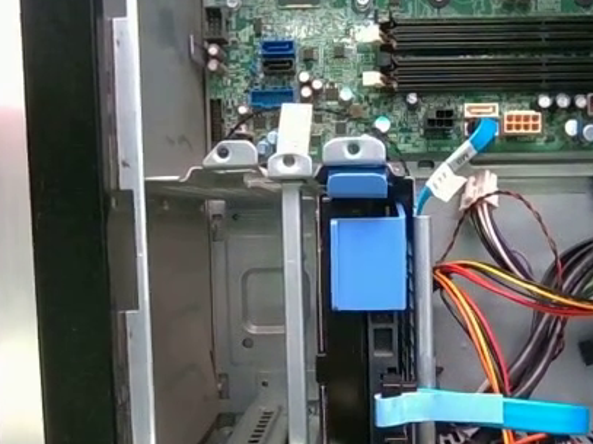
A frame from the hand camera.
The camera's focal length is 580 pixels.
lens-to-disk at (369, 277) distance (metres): 0.16
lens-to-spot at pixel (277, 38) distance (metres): 0.30
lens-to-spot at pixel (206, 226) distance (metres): 0.32
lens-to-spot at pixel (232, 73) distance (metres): 0.31
